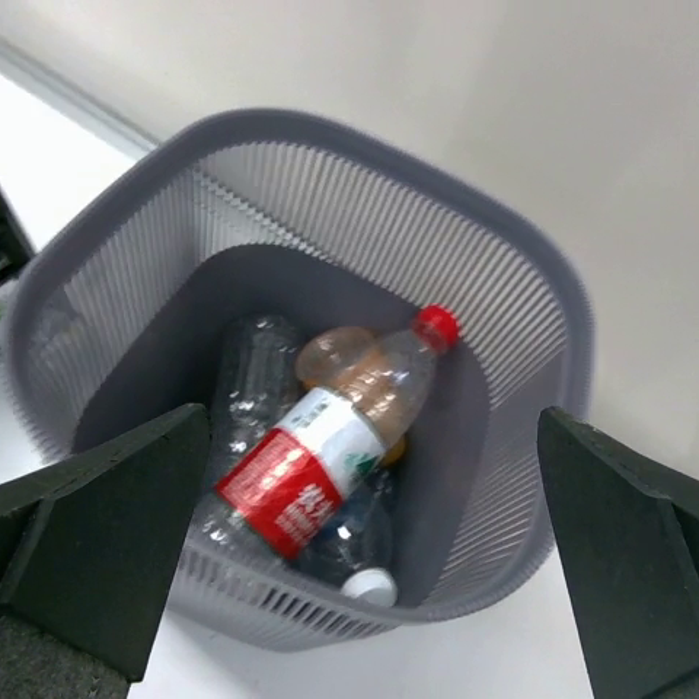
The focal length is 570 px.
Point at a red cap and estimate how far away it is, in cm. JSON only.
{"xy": [436, 319], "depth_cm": 39.3}
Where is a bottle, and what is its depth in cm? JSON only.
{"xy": [313, 459], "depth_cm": 33.1}
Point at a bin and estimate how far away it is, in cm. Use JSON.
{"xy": [268, 210], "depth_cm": 37.1}
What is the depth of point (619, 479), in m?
0.095
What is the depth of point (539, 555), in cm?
22.7
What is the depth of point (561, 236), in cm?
53.3
